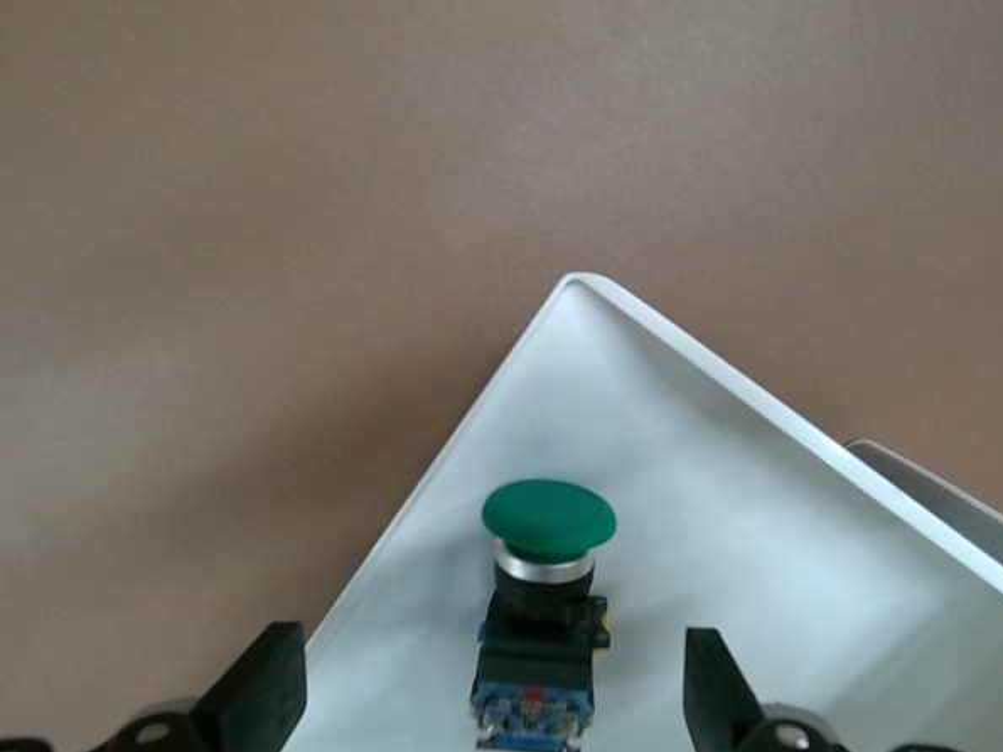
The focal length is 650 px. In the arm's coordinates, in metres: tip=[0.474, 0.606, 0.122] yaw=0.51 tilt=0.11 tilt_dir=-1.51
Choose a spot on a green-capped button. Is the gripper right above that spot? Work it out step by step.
Green-capped button: at (552, 521)
Where the gripper would land: (512, 580)
Gap right in the picture ≈ 0.012 m
Gap up in the picture ≈ 0.019 m
Picture right, in the arm's axes = (cos(yaw), sin(yaw)) = (cos(0.51), sin(0.51)) = (0.873, 0.488)
Picture up, in the arm's axes = (-sin(yaw), cos(yaw)) = (-0.488, 0.873)
Move = gap right · picture right + gap up · picture up = 0.012 · (0.873, 0.488) + 0.019 · (-0.488, 0.873) = (0.001, 0.022) m
New position = tip + move = (0.474, 0.606) + (0.001, 0.022) = (0.475, 0.628) m
Distance to move = √(0.001² + 0.022²) = 0.022 m
Lined up (within 0.02 m)? 0.022 ≥ 0.02, so no
